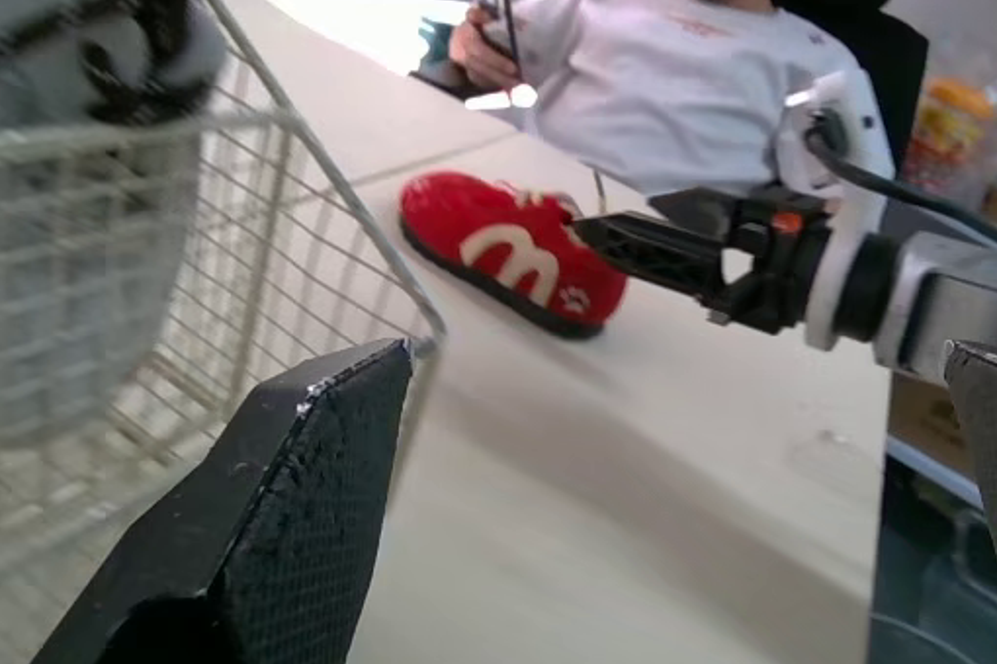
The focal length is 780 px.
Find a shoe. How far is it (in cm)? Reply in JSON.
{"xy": [499, 237], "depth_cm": 45.0}
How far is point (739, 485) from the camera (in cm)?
40.0
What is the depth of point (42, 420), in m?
0.204
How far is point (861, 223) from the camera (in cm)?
32.8
